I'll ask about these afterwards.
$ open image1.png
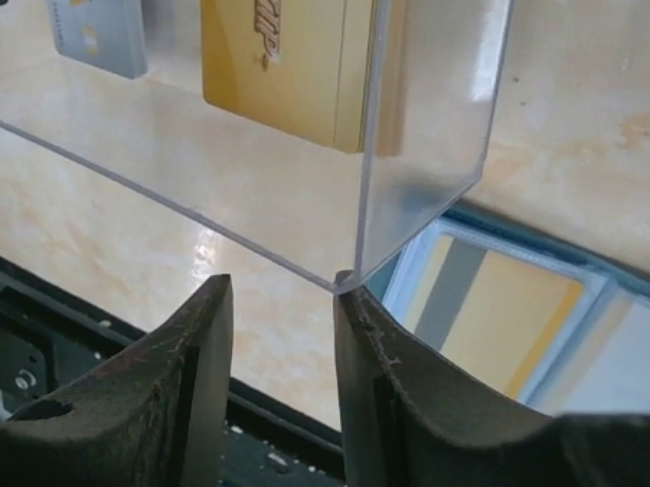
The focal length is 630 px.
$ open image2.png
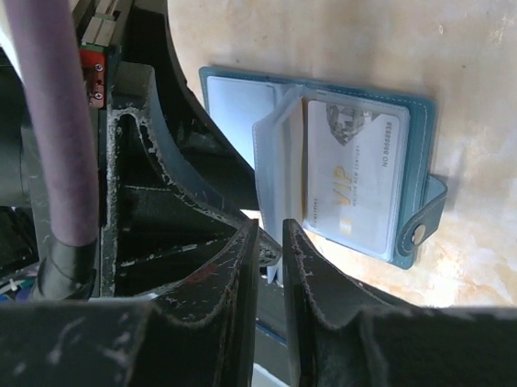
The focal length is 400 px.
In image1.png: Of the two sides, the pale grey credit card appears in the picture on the left.
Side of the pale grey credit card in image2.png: right.
